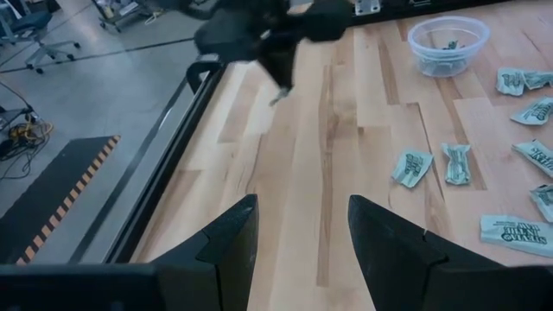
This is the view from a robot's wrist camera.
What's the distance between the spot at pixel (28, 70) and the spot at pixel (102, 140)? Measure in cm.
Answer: It's about 255.0 centimetres.
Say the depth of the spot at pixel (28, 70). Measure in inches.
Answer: Depth: 142.1 inches.
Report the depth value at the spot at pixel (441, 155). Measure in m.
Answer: Roughly 0.335 metres from the viewpoint.
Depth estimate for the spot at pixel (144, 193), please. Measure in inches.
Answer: Around 15.2 inches.
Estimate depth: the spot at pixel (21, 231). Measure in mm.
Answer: 1704 millimetres, roughly.
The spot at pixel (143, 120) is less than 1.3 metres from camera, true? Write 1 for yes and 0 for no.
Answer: 0
